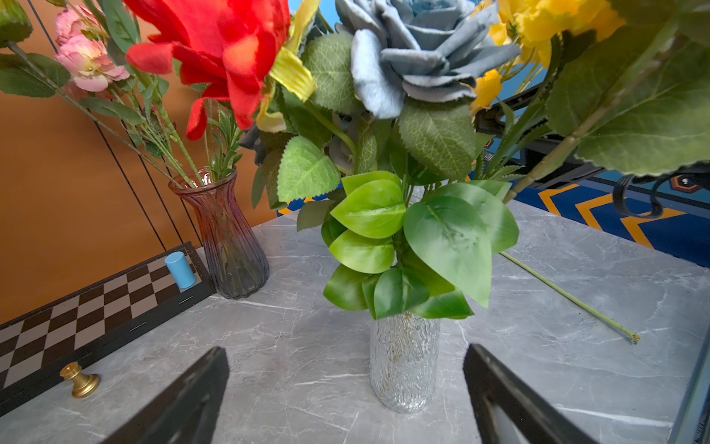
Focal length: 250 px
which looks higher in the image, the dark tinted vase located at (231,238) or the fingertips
In the image, the dark tinted vase located at (231,238) appears higher than the fingertips.
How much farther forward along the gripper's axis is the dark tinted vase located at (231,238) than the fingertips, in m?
Still 0.302 meters.
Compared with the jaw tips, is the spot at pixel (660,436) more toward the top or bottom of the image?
The spot at pixel (660,436) is nearer the bottom of the image than the jaw tips.
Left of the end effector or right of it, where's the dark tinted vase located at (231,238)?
Left, judging by the image.
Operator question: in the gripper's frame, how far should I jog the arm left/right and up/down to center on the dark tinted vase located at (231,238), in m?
You'd move 0.199 meters left and 0.133 meters down.
